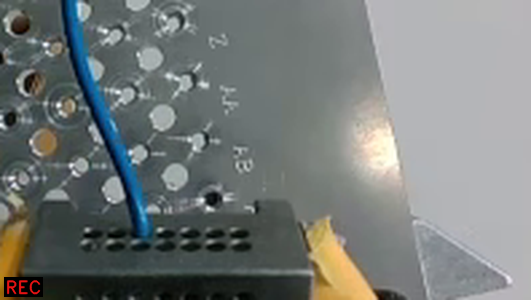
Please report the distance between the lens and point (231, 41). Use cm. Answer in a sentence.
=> It's about 26.4 cm away.
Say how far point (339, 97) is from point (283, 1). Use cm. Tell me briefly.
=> Best guess: 3.6 cm.
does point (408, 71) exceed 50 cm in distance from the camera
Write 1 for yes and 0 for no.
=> 0
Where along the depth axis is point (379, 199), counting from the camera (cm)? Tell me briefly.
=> 27.1 cm.
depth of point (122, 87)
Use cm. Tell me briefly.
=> Somewhere near 25.9 cm.
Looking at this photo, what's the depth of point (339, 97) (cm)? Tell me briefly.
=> Roughly 26.9 cm from the viewpoint.
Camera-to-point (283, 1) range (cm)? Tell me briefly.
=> Estimated at 26.6 cm.
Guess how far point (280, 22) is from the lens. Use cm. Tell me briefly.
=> Roughly 26.6 cm.
